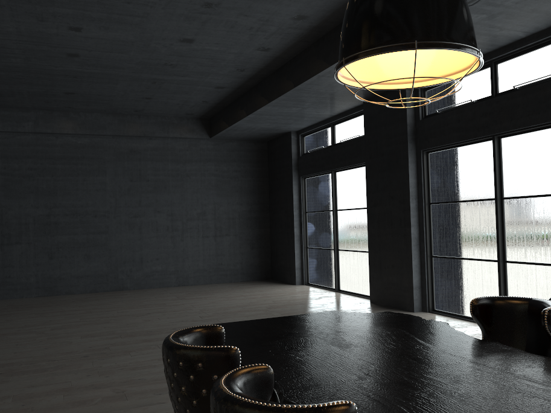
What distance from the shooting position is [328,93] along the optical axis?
9473mm

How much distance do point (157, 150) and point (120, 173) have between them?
1109mm

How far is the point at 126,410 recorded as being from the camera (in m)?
4.53

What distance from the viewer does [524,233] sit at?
7.00 metres

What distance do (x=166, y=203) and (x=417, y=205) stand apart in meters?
7.06

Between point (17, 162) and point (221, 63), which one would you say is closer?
point (221, 63)

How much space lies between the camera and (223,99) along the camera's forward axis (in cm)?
1194

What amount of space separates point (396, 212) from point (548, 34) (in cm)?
373

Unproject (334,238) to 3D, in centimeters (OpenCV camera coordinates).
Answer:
(129, 70, 1173)

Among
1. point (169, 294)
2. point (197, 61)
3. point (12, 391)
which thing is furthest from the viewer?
point (169, 294)

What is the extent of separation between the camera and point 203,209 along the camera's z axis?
14.1 m

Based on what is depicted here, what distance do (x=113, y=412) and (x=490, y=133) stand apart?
590cm

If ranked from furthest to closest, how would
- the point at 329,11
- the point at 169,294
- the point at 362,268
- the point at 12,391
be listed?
the point at 169,294, the point at 362,268, the point at 329,11, the point at 12,391

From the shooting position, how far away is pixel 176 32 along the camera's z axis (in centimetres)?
777

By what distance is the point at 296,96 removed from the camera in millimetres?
9683

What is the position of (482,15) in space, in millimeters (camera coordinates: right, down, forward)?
(2340, -2158, 6010)

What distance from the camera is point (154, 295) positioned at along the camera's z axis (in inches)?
477

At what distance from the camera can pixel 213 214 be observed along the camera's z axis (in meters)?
14.2

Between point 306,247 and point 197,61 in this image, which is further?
point 306,247

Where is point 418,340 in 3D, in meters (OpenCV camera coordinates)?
(0.73, 0.68, 2.72)

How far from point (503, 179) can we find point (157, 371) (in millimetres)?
5142

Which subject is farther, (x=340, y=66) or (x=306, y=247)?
(x=306, y=247)

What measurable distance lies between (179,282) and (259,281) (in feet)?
7.05
